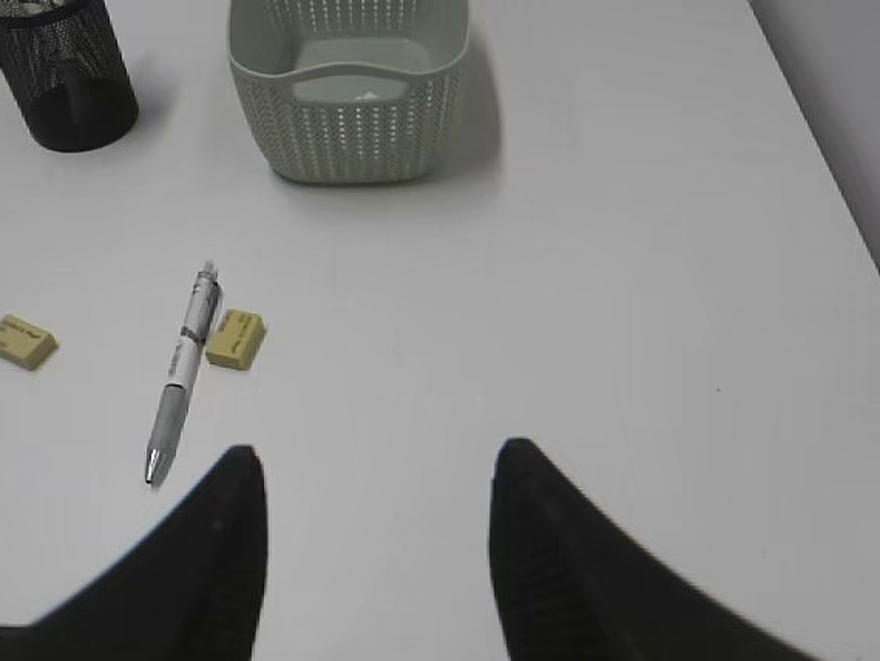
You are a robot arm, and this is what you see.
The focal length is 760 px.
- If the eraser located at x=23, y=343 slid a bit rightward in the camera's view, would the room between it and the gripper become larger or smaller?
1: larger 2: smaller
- 2
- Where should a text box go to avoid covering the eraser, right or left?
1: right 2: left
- 1
